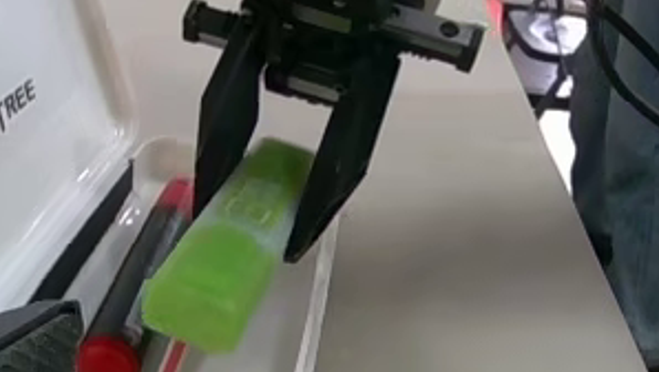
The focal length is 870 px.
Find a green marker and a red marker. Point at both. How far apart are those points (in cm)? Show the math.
Green marker: pixel (208, 288), depth: about 21.6 cm
Red marker: pixel (113, 346), depth: about 23.2 cm
Difference in the image plane: about 3.2 cm
Depth difference = 23.2 - 21.6 = 1.6 cm
Total distance = sqrt(difference in the image plane^2 + depth difference^2) = sqrt(3.2^2 + 1.6^2) = 3.6 cm
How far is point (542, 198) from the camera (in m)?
0.38
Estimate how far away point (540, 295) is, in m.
0.30
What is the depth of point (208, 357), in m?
0.25
